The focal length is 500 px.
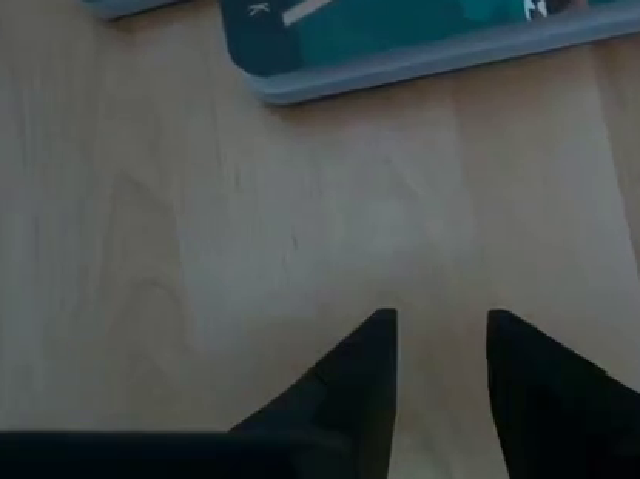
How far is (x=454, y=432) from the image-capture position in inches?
5.22

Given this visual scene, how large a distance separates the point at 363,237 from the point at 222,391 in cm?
5.8

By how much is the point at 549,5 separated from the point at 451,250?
0.224 feet

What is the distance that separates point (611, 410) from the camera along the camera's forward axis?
5.8 cm

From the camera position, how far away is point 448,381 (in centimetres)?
13.4

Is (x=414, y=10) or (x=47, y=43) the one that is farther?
(x=47, y=43)

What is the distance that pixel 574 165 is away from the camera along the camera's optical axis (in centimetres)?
13.5

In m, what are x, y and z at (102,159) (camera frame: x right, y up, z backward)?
(-0.063, 0.024, -0.158)

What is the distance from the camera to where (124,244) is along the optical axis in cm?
15.4

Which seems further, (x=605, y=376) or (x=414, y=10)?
(x=414, y=10)

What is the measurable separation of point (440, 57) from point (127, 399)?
0.419ft

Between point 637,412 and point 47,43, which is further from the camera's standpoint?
point 47,43

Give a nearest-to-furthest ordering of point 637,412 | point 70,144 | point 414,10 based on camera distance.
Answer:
point 637,412
point 414,10
point 70,144

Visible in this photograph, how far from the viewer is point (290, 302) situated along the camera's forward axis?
144 mm

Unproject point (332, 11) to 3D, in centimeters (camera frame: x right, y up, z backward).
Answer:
(0.4, 5.8, -12.8)

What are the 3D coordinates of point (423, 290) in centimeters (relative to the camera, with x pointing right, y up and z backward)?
(2.9, -1.4, -13.8)

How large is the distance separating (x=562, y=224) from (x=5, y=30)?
0.178m

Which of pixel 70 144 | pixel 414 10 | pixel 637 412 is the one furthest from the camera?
pixel 70 144

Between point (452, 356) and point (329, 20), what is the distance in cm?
9.5

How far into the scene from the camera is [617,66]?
13.6 cm

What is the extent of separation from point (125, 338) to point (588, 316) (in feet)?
0.428

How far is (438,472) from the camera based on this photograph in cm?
13.2

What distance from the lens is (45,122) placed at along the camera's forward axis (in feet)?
0.533
